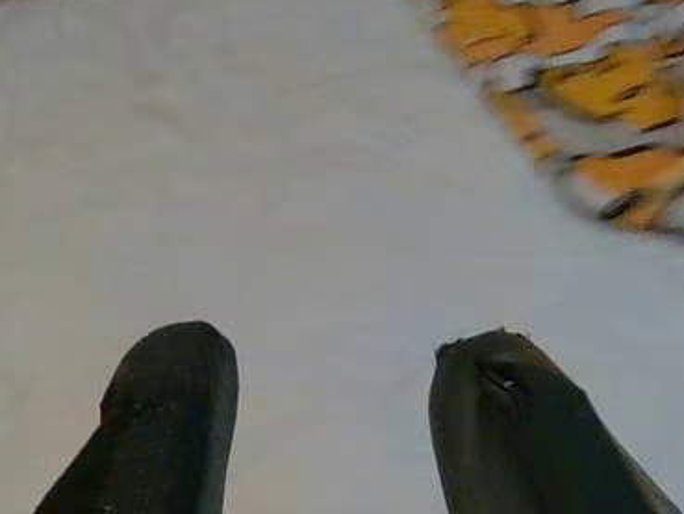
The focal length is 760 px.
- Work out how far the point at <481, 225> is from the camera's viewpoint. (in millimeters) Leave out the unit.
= 523
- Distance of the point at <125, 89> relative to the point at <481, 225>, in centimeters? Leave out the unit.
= 46.2
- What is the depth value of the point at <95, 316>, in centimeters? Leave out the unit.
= 48.8
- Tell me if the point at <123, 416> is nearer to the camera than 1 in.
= no
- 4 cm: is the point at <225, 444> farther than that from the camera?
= yes
